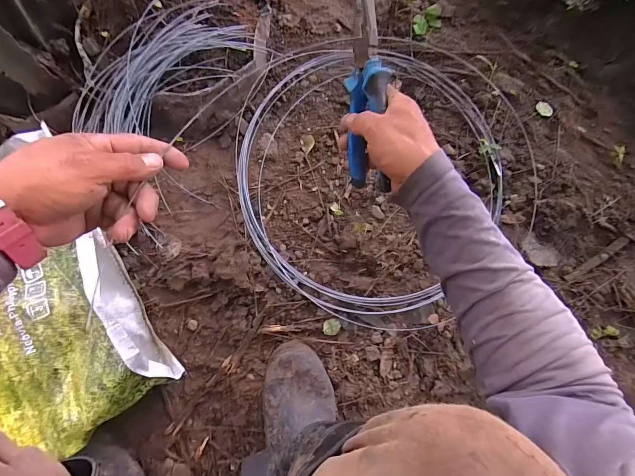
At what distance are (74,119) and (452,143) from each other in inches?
25.50

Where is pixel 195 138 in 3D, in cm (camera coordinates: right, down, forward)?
(-21.1, -17.2, 60.3)

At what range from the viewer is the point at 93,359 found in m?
0.48

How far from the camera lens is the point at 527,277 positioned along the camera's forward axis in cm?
32.0

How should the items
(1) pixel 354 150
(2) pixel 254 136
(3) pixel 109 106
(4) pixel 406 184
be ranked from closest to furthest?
1. (4) pixel 406 184
2. (1) pixel 354 150
3. (3) pixel 109 106
4. (2) pixel 254 136

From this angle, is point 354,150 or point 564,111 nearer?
point 354,150

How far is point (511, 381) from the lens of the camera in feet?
1.04

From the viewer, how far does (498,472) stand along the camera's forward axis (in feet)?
0.60

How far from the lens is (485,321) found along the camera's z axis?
0.33m

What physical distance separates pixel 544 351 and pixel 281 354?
14.39 inches

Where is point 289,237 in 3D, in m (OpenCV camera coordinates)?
(-0.050, -0.001, 0.621)

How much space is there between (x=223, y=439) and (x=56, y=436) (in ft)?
0.76

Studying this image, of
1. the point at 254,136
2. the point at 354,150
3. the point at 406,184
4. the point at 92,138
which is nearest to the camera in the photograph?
the point at 92,138

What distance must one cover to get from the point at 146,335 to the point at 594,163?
85.1 cm

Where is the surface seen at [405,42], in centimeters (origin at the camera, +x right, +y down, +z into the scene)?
(17.4, -38.7, 68.6)

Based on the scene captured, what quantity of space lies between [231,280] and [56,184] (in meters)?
0.36

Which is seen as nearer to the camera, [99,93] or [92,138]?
[92,138]

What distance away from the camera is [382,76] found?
350 millimetres

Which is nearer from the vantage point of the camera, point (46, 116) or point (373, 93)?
point (373, 93)

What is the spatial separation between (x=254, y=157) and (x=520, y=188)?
1.609 ft

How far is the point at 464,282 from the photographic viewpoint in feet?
1.12

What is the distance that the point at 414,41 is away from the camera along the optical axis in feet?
2.25

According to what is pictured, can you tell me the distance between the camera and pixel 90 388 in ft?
1.54
